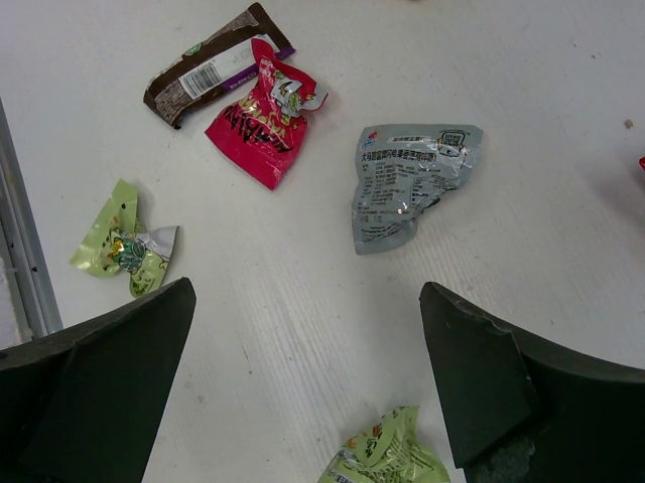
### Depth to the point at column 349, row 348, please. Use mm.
297 millimetres

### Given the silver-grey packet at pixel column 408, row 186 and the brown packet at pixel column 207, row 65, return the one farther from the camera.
the brown packet

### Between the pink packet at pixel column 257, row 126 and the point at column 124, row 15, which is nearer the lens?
the pink packet at pixel column 257, row 126

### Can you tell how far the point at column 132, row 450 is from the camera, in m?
0.104 metres

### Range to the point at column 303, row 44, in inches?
13.1 inches

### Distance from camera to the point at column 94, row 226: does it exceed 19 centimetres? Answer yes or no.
yes

